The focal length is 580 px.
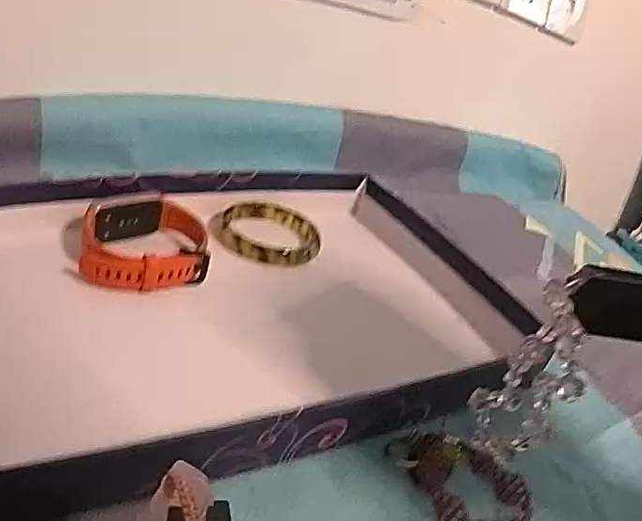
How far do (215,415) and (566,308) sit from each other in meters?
0.136

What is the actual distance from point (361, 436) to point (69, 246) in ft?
0.582

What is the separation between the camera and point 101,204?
285 millimetres

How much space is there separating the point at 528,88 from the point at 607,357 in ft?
1.268

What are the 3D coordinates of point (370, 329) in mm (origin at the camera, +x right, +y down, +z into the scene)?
(26, 35, 299)

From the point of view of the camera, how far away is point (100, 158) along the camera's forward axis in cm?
39.0

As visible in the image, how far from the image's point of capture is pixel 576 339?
177mm

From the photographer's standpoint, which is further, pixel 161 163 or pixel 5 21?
pixel 161 163

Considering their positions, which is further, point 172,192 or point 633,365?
point 633,365

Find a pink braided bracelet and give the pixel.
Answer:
[188,497]

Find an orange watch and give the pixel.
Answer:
(143, 244)

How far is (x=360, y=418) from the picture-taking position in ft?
0.706

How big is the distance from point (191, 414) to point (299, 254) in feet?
0.451

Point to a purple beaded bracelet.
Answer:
(466, 487)

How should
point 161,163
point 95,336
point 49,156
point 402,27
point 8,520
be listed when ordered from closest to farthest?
point 8,520, point 95,336, point 49,156, point 161,163, point 402,27

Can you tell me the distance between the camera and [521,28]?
585 mm

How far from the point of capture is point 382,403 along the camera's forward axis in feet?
0.714

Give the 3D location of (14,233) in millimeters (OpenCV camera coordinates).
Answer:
(-160, -19, 276)

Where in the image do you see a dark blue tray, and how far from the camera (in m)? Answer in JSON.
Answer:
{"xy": [113, 468], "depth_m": 0.156}

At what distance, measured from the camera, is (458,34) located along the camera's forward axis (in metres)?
0.546

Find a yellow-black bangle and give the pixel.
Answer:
(268, 233)

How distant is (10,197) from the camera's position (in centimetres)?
27.4
